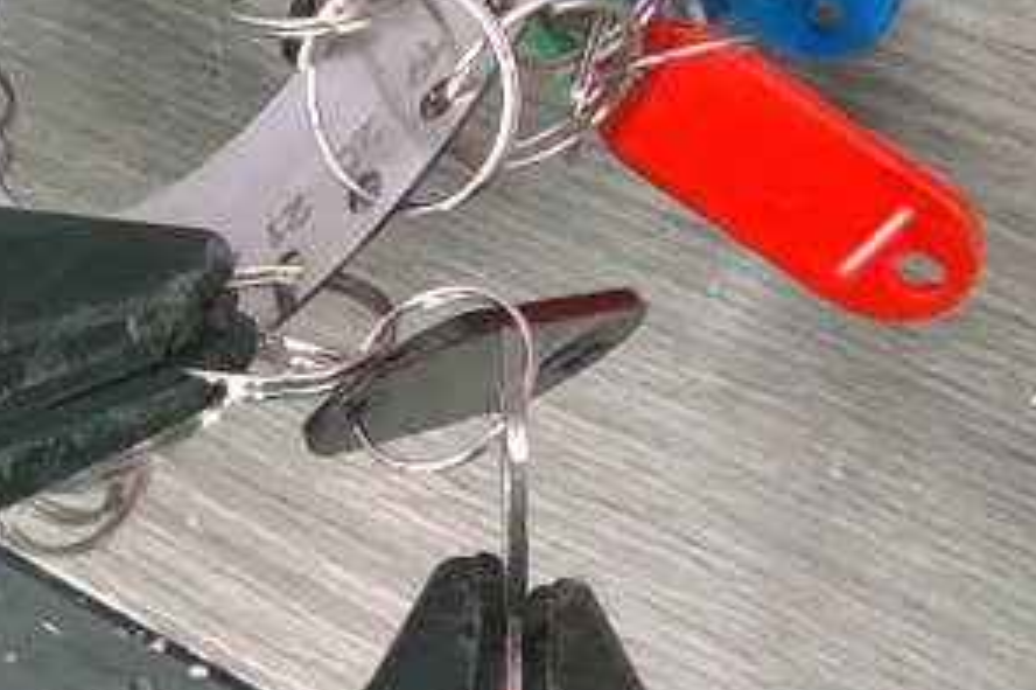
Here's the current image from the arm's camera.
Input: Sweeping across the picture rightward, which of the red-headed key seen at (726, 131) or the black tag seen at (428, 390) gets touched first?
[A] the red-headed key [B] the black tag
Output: B
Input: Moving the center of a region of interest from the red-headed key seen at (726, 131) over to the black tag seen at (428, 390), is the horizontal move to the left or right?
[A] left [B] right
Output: A
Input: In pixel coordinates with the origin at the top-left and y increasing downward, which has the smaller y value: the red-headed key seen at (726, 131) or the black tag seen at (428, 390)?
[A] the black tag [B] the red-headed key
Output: B
